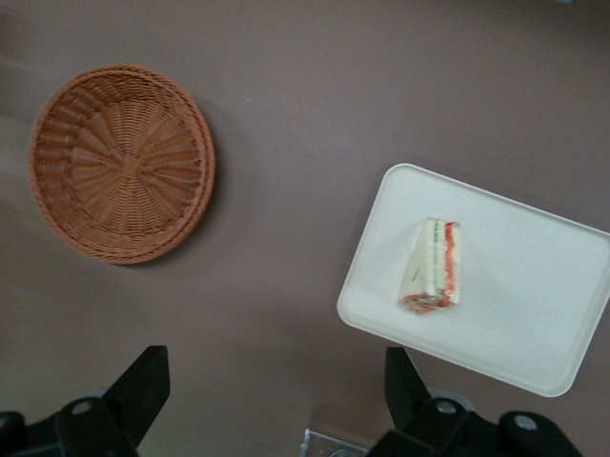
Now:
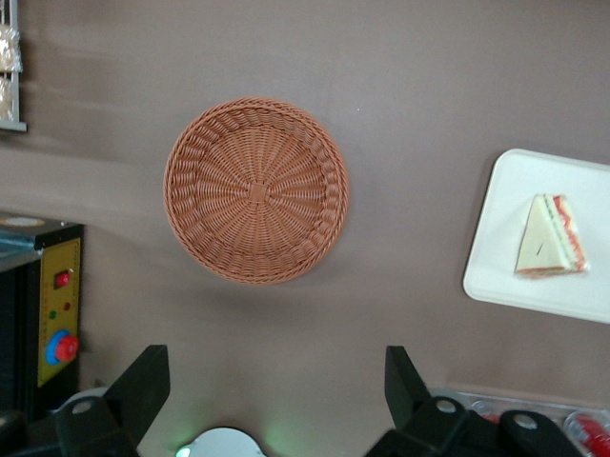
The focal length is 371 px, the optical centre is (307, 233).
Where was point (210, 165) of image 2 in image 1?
[89, 132]
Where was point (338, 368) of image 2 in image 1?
[190, 380]
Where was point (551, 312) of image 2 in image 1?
[436, 357]
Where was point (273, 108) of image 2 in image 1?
[149, 78]
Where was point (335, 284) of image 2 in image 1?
[199, 281]
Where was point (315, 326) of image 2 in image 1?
[172, 325]
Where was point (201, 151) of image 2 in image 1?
[82, 116]
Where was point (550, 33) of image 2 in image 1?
[453, 51]
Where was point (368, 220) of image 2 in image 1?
[243, 216]
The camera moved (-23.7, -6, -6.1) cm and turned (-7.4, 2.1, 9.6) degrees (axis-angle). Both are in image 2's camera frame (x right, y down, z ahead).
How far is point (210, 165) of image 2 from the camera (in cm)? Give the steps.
Same point in image 1: (89, 132)
Lens distortion: small
Without the rotation = (89, 132) rotated by (7.4, -2.1, -9.6) degrees = (42, 118)
Parallax in x = 42 - 210 = -168 px
Pixels from centre = 42 - 307 = -265 px
Depth = (focal length × move right - pixels from centre × move ahead) / parallax = (371 × (-23.7) - (-265) × (-6.1)) / (-168) = (-8792.7 - 1616.5) / (-168) = -10409.2 / (-168) = 62.0 cm
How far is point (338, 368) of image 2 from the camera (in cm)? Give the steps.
Same point in image 1: (190, 380)
Lens distortion: small
Without the rotation = (190, 380) rotated by (7.4, -2.1, -9.6) degrees = (202, 346)
Parallax in x = 202 - 338 = -136 px
Pixels from centre = 202 - 307 = -105 px
Depth = (focal length × move right - pixels from centre × move ahead) / parallax = (371 × (-23.7) - (-105) × (-6.1)) / (-136) = (-8792.7 - 640.5) / (-136) = -9433.2 / (-136) = 69.4 cm
